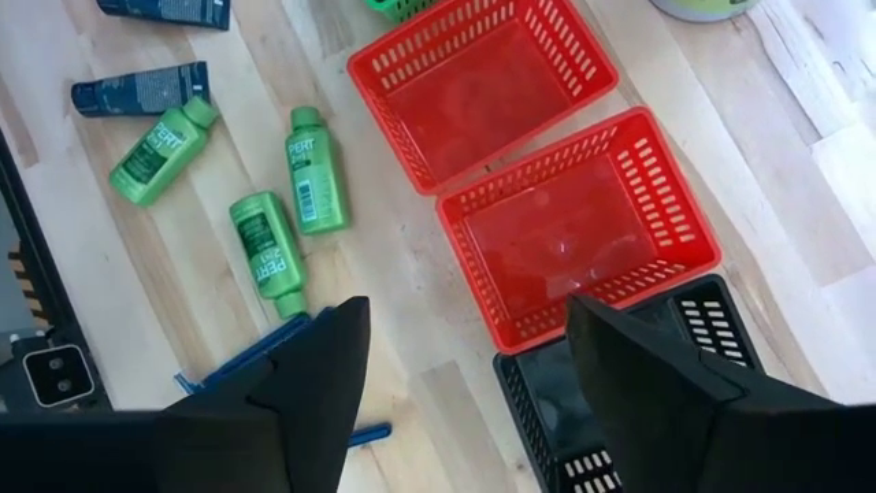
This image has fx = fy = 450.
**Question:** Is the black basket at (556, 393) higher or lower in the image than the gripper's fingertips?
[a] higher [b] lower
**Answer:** b

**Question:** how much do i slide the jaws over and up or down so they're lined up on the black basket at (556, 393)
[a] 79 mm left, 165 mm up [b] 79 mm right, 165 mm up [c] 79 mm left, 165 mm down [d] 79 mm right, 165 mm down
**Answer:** d

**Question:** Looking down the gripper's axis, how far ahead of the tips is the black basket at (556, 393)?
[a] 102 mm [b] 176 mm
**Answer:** b

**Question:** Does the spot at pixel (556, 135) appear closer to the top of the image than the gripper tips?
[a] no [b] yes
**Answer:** b

